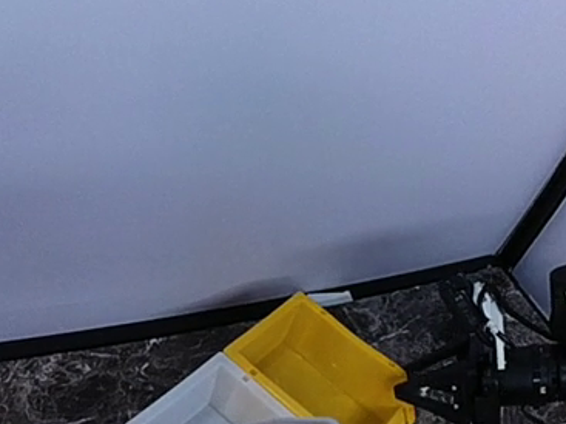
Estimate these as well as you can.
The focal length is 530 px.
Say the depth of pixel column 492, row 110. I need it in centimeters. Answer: Roughly 58.4 centimeters.
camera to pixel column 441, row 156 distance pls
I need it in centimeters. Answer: The depth is 60.8 centimeters.
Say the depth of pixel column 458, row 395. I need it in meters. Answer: Maybe 0.446 meters.
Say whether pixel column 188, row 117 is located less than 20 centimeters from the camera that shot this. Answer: no
